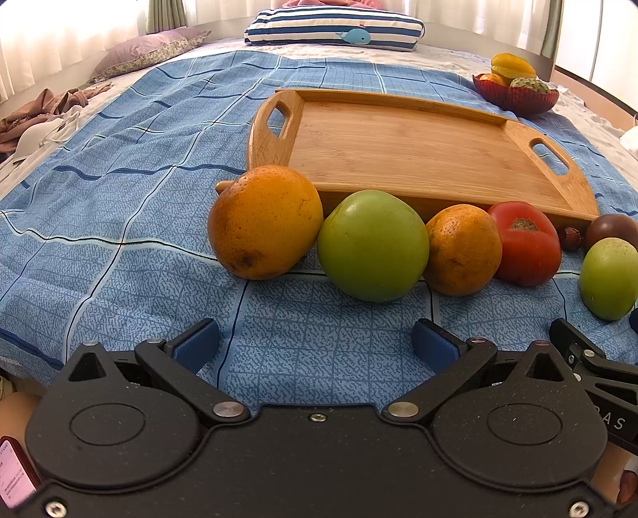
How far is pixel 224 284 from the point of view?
6.33 inches

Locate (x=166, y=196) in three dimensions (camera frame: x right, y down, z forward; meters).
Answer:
(-0.127, -0.045, 0.222)

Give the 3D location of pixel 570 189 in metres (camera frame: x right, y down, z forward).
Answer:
(0.279, -0.069, 0.236)

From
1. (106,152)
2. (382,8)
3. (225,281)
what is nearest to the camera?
(225,281)

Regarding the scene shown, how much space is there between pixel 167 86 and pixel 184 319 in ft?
1.94

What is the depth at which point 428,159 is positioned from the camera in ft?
0.88

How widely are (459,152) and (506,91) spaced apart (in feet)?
1.22

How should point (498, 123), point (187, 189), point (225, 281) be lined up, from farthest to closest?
point (498, 123)
point (187, 189)
point (225, 281)

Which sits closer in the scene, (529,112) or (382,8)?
(529,112)

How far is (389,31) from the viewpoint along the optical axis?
2.874 ft

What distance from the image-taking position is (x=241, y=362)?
5.06 inches

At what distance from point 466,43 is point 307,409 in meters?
1.89

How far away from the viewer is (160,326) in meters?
0.14

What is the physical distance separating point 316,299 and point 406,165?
165 millimetres

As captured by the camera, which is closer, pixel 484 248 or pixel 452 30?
pixel 484 248

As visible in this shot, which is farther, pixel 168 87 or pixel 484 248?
pixel 168 87

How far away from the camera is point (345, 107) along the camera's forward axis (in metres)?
0.36

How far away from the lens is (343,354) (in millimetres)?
133

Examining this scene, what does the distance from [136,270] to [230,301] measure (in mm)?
73

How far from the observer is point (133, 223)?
0.19 metres

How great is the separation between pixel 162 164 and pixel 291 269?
0.21 meters

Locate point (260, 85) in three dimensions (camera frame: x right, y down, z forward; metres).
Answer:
(-0.099, -0.281, 0.443)

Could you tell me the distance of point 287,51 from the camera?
0.79m
